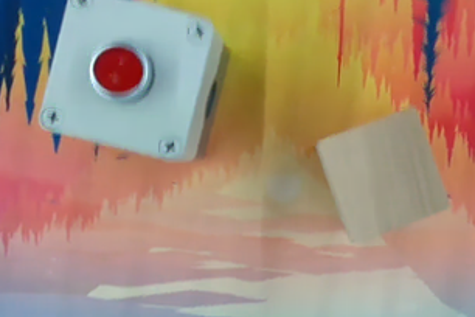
Does the block located at [377, 159] have a width larger than 3 cm? yes
